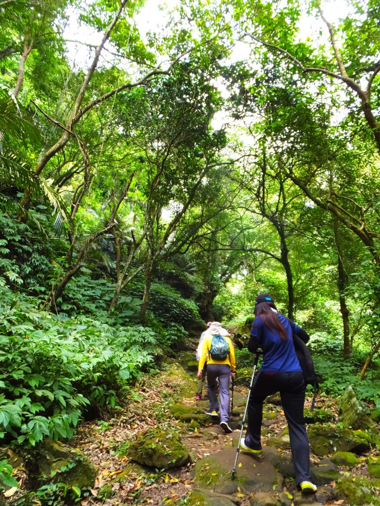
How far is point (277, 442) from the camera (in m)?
4.023
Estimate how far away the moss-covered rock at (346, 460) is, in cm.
336.1
